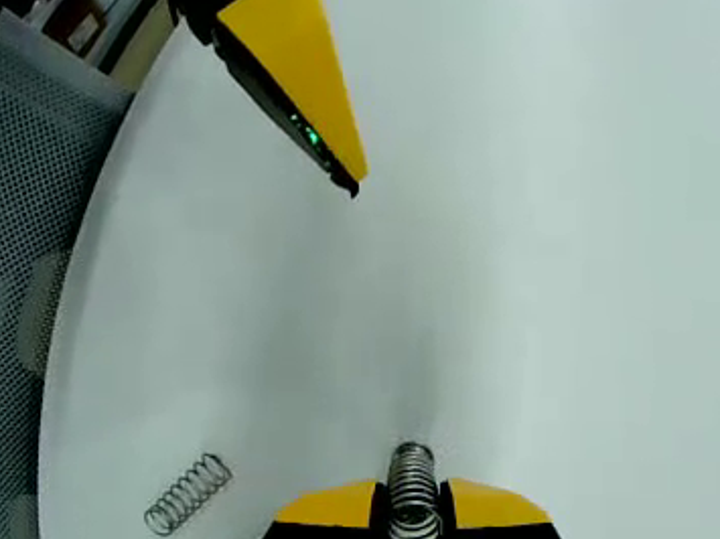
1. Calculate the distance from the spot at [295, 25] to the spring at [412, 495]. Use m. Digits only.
0.119
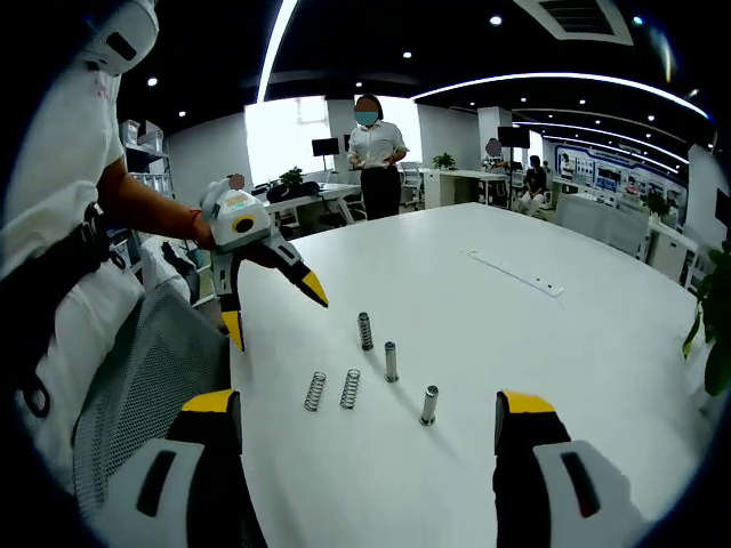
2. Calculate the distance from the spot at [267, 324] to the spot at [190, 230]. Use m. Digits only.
0.215
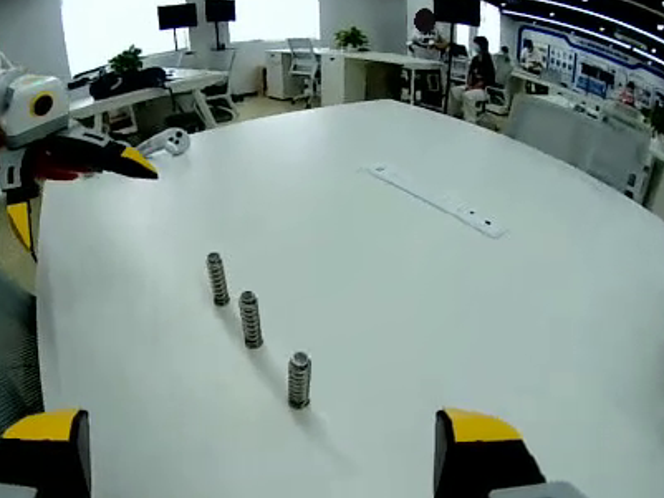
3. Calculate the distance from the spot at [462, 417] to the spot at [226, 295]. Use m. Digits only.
0.282
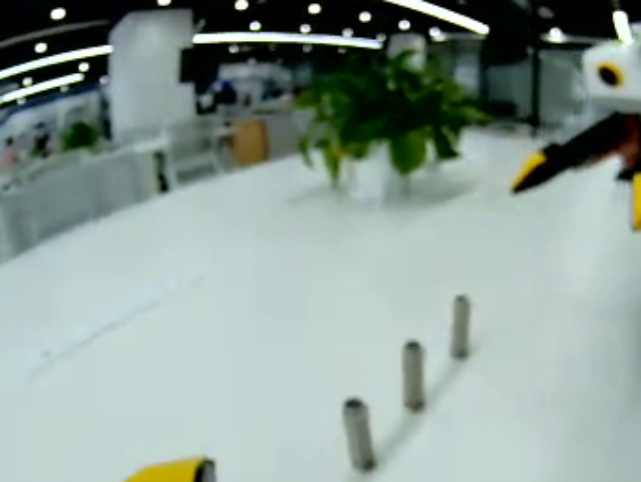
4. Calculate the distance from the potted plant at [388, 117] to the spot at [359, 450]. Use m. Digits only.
0.602
